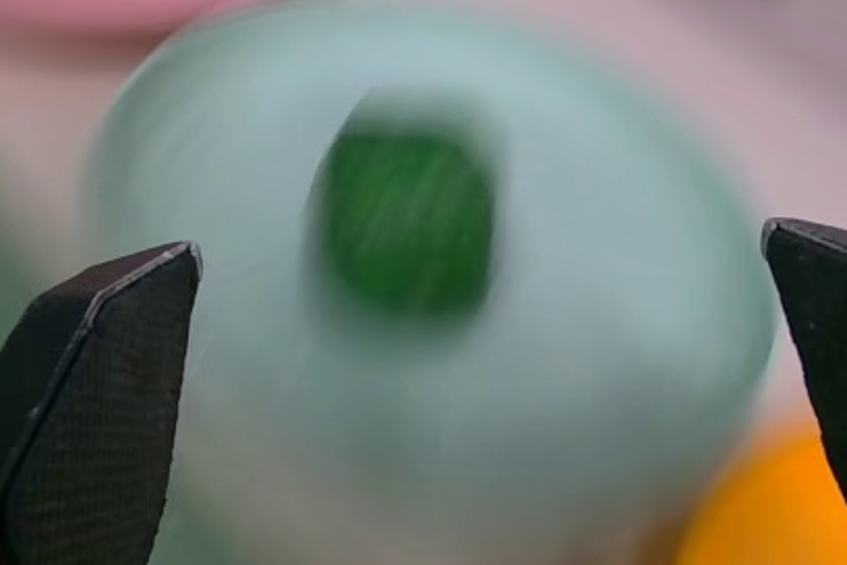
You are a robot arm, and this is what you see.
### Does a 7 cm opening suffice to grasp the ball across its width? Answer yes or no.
Yes

